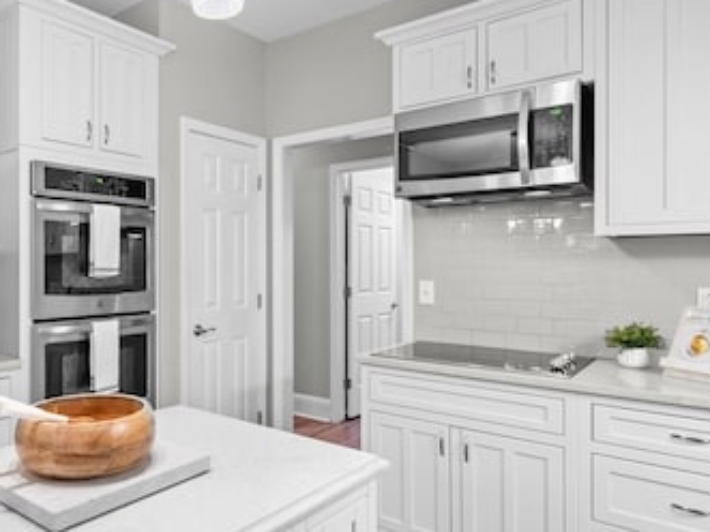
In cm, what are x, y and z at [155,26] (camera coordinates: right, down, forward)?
(-112, -133, 323)

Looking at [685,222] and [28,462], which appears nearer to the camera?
[28,462]

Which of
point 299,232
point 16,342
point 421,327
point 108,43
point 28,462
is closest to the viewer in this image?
point 28,462

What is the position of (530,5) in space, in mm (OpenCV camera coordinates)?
(707, -1110, 2832)

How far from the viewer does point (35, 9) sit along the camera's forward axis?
8.31 feet

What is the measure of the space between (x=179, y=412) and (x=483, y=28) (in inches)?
87.6

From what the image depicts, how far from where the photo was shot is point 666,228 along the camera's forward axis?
261cm

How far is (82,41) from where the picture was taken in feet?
9.00

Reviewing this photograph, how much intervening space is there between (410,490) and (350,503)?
5.23ft

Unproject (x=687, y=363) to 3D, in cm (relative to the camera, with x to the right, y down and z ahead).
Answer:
(119, 37, 256)

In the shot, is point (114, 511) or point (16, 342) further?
point (16, 342)

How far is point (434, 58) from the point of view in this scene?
3.04 metres

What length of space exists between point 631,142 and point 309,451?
1.95 metres

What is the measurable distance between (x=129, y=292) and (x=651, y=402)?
2.22 metres

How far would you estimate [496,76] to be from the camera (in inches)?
114

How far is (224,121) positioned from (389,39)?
111 cm

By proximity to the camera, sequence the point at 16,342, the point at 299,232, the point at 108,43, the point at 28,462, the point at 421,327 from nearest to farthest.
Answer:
1. the point at 28,462
2. the point at 16,342
3. the point at 108,43
4. the point at 421,327
5. the point at 299,232

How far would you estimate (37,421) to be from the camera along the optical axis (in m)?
0.95

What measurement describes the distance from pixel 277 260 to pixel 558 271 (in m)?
1.67

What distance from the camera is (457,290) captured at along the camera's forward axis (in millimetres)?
3343

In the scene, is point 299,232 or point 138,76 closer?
point 138,76

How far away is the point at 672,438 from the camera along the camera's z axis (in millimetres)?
2285

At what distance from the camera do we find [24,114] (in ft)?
8.13
